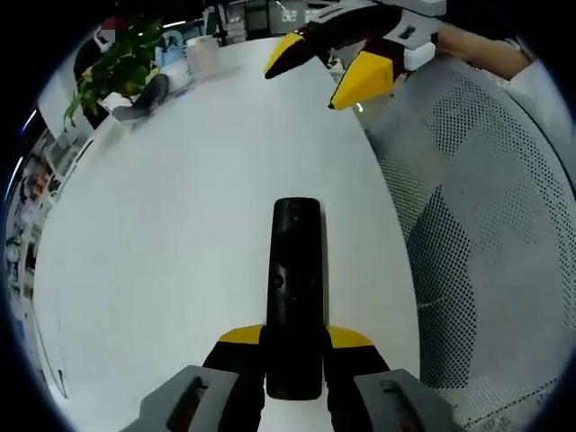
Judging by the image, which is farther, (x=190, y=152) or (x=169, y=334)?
(x=190, y=152)

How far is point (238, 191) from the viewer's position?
0.175 metres

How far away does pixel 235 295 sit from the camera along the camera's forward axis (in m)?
0.136

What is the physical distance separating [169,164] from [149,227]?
9.5cm

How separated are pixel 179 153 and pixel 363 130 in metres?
0.251

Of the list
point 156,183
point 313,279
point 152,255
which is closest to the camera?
point 313,279

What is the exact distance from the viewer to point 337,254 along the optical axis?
0.484ft

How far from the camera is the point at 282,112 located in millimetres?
234

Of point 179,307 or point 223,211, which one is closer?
point 179,307

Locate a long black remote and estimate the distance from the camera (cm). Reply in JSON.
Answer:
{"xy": [295, 270], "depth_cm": 12.0}

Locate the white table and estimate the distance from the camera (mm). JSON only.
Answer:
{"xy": [180, 225], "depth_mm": 162}

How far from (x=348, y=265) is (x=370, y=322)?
4.8 centimetres

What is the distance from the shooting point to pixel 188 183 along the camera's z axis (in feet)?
0.602

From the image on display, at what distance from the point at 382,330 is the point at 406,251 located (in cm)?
7.0

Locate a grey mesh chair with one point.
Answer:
(486, 234)

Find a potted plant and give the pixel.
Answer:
(117, 63)

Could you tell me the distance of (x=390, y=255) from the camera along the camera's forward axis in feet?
0.475

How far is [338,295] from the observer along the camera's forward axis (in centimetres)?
13.4

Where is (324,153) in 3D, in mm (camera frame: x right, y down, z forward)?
(29, -88, 193)

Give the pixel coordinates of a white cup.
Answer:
(202, 56)

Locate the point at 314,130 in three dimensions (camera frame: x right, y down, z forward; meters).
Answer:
(0.021, -0.130, 0.212)

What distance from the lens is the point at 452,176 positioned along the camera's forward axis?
138 mm
